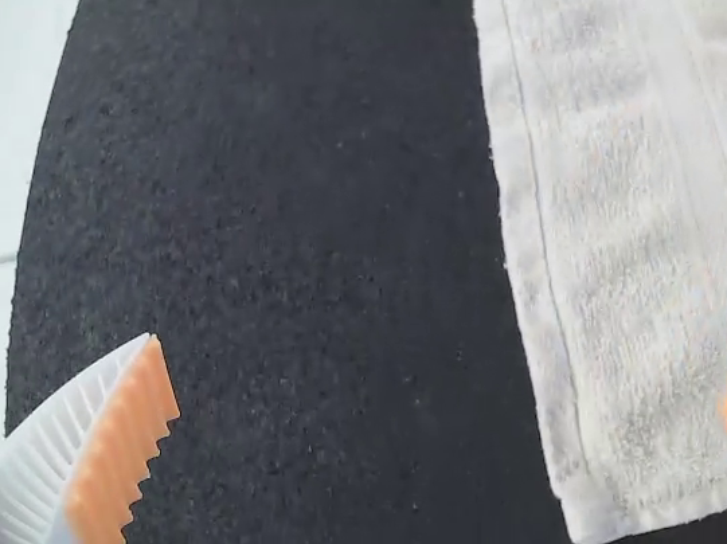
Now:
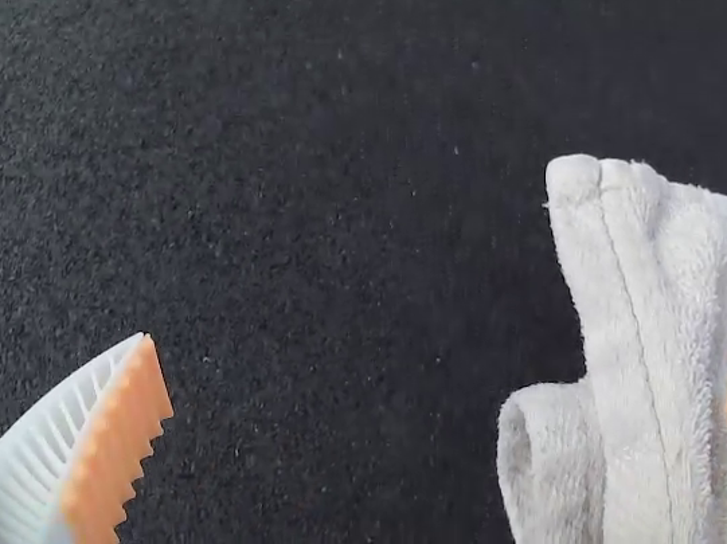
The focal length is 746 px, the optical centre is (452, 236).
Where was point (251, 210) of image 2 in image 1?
[307, 267]
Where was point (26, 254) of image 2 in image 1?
[135, 323]
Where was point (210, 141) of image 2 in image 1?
[270, 218]
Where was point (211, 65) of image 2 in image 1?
[264, 156]
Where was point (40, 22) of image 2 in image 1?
[120, 138]
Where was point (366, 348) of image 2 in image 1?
[403, 362]
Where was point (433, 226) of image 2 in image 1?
[448, 260]
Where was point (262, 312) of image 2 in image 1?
[322, 344]
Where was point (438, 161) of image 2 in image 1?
[449, 208]
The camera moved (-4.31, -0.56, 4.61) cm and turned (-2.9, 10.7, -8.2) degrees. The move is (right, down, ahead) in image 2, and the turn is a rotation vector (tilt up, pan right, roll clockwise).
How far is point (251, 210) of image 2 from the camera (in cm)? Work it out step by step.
Match in image 1: (307, 267)
Lens distortion: small
Without the rotation = (307, 267) rotated by (2.9, -10.7, 8.2) degrees = (155, 197)
Shift in x = 155 - 251 = -96 px
Pixels from centre = 155 - 452 = -297 px
Depth = (focal length * move right - pixels from centre * move ahead) / shift = (746 * (-4.31) - (-297) * 4.61) / (-96) = (-3215.26 - (-1369.17)) / (-96) = -1846.09 / (-96) = 19.2 cm
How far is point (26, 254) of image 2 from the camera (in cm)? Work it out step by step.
Match in image 1: (135, 323)
Lens distortion: too large to triangulate
Estimated depth ~ 18.5 cm
